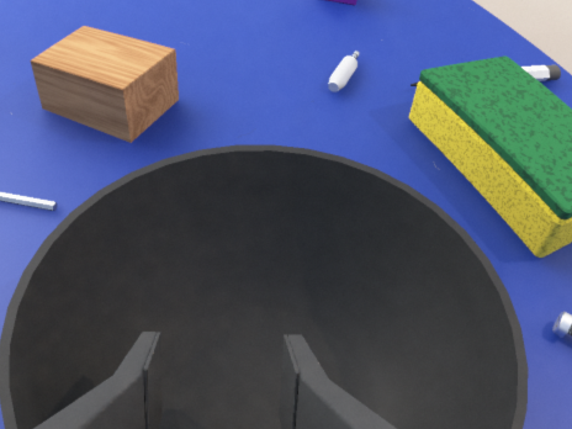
closer one? the sponge near (523, 151) / the plug near (343, 72)

The sponge.

closer one? the block near (107, 81) / the bowl near (229, 310)

The bowl.

closer one? the surface at (533, 245) / the surface at (112, 302)

The surface at (112, 302).

closer one? the surface at (249, 93) / the surface at (137, 91)

The surface at (137, 91).

closer one? the surface at (81, 382) / the surface at (344, 358)

The surface at (81, 382).

